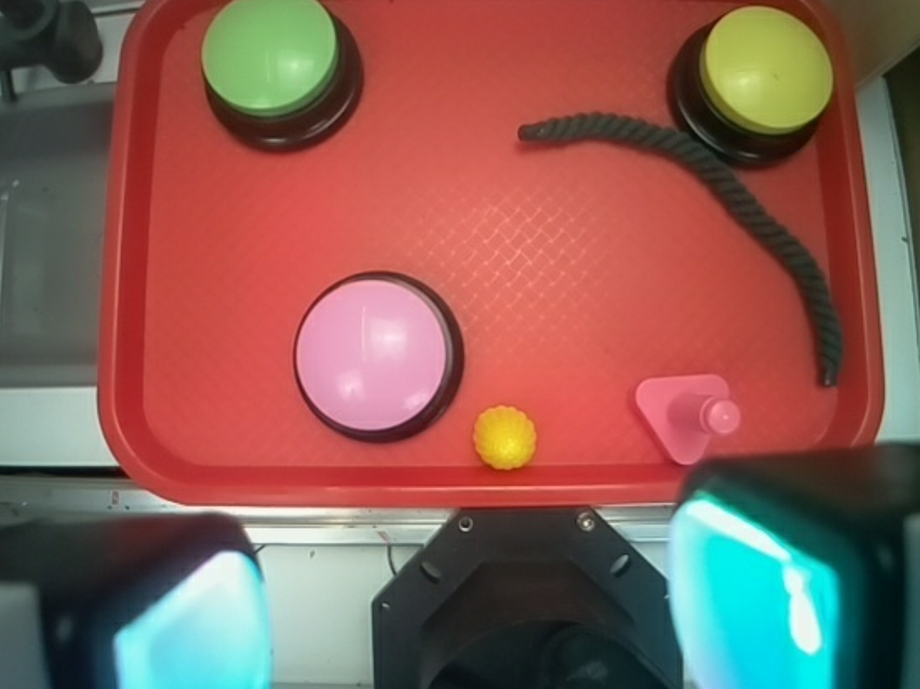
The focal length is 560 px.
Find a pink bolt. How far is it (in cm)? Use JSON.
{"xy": [691, 413], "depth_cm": 27.1}
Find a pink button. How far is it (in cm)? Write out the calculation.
Location: (372, 352)
Edge pixels: (294, 357), (461, 357)
Span in the image = 461 - 294 = 167 px
Real span: about 7.9 cm
Depth = focal length * real span / span in the image = 560 * 7.9 / 167 = 26.5 cm
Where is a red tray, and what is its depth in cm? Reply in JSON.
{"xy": [153, 272], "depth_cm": 29.1}
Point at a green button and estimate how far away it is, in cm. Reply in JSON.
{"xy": [270, 47], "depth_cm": 26.5}
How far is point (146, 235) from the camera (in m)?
0.291
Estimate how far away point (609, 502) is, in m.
0.275
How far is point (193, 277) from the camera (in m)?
0.291
